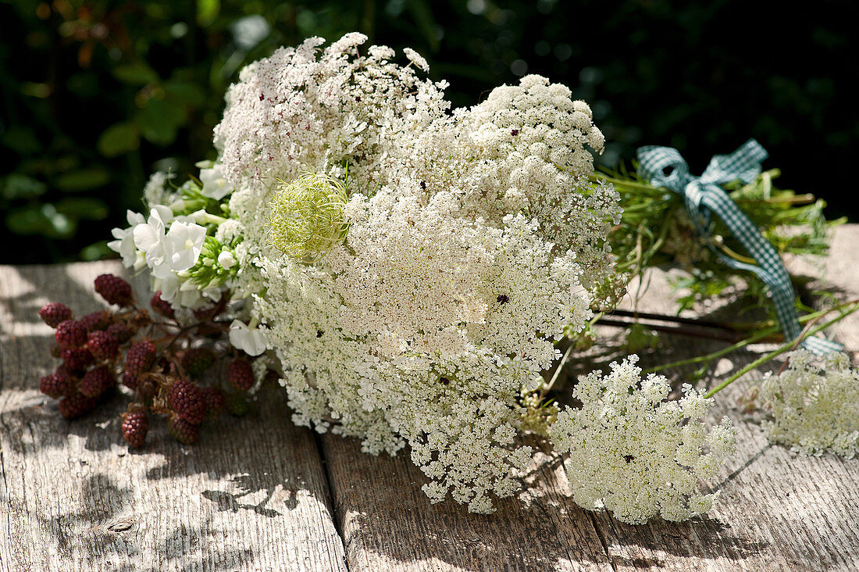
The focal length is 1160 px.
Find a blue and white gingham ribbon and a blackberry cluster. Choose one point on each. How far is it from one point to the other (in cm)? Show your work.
Blue and white gingham ribbon: at (732, 219), depth ~ 64.0 cm
Blackberry cluster: at (144, 364), depth ~ 57.1 cm
Offset in the image plane ~ 31.8 cm
Depth offset = 64.0 - 57.1 = 6.9 cm
Straight-line distance = sqrt(offset in the image plane**2 + depth offset**2) = sqrt(31.8**2 + 6.9**2) = 32.5 cm
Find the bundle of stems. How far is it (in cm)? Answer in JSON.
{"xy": [694, 252], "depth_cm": 67.1}
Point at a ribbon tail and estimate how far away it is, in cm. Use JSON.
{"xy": [763, 267], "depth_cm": 64.0}
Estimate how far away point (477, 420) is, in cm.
50.9
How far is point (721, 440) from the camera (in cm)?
50.0
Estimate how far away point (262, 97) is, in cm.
54.4
